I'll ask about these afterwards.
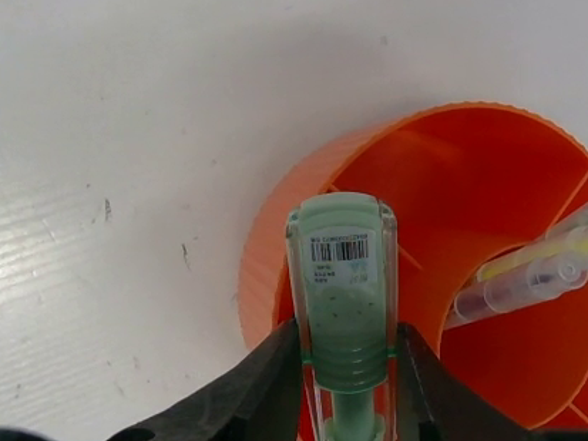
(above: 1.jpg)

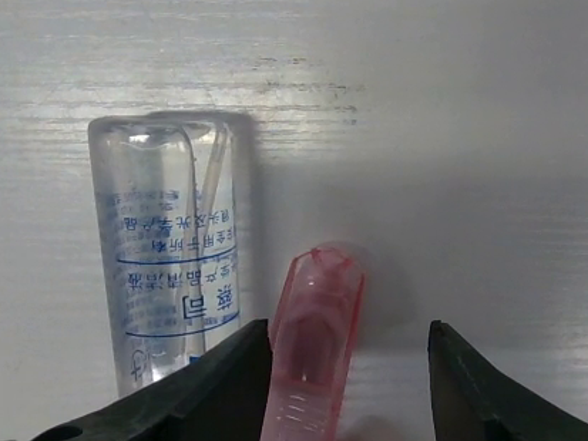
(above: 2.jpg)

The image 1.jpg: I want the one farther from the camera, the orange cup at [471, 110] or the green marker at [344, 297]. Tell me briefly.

the orange cup

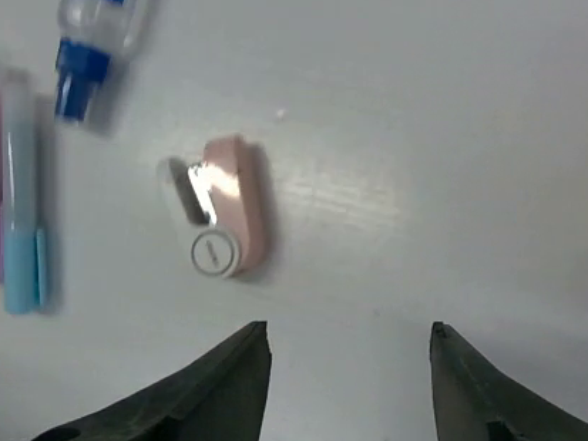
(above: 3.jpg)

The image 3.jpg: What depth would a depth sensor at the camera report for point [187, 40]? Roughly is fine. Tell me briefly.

Approximately 30 centimeters.

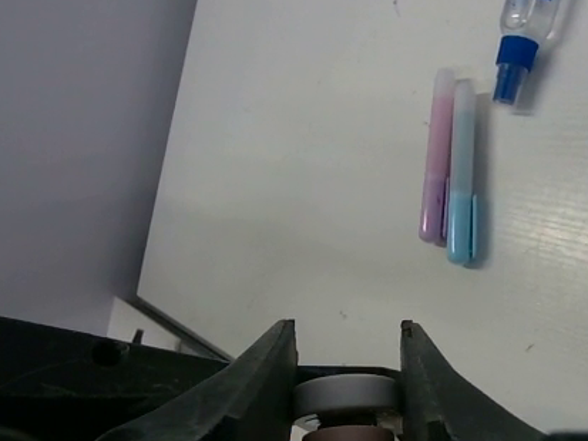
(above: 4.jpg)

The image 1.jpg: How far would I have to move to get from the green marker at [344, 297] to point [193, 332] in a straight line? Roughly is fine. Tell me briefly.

About 14 centimeters apart.

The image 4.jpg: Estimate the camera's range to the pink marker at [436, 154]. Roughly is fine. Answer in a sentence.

The depth is 37 centimeters.

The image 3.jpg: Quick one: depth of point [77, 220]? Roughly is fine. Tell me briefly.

Somewhere near 31 centimeters.

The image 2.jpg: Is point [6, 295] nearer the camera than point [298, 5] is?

no

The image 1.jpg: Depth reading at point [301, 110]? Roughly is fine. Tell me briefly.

26 centimeters.

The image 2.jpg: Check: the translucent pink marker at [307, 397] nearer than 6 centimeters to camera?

no

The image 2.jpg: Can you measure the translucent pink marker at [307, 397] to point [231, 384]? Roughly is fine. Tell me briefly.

~5 centimeters

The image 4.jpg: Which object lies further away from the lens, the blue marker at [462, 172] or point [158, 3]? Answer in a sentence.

Point [158, 3] sits farther back.

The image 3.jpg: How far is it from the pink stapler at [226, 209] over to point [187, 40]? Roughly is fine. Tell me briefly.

Best guess: 9 centimeters.

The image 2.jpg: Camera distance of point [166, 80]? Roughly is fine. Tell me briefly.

Approximately 15 centimeters.

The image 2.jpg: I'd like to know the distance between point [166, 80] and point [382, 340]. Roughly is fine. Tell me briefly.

Estimated: 9 centimeters.

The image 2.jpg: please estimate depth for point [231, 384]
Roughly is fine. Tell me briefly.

Roughly 11 centimeters.

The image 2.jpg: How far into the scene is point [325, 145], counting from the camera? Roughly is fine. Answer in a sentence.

The camera is 15 centimeters from point [325, 145].

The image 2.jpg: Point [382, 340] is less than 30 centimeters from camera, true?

yes

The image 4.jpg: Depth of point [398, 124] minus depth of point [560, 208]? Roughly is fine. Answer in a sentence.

The gap is 12 centimeters.

